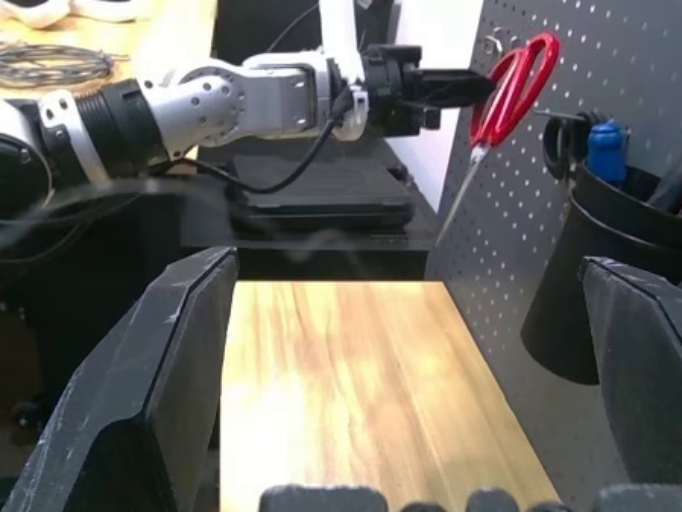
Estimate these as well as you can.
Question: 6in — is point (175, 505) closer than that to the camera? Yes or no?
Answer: Yes

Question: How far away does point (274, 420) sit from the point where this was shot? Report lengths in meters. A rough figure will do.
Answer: Somewhere near 0.56m.

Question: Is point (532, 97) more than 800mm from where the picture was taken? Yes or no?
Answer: No

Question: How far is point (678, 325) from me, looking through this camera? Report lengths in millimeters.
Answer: Point (678, 325) sits about 93mm away.

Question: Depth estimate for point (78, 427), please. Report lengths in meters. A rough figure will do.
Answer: I'd estimate 0.07m.

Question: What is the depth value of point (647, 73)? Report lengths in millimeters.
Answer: Approximately 414mm.

